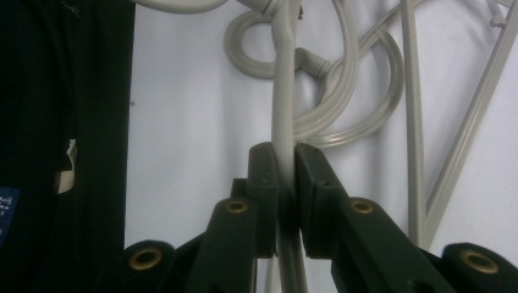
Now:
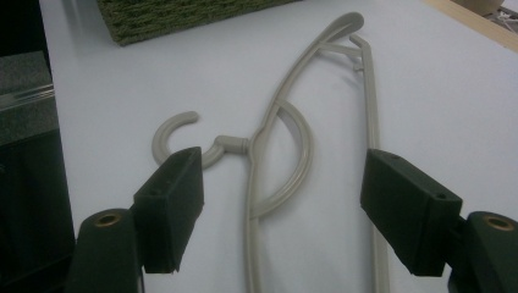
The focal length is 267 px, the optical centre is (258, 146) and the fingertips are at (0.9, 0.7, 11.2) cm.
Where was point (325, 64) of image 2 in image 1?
[453, 3]
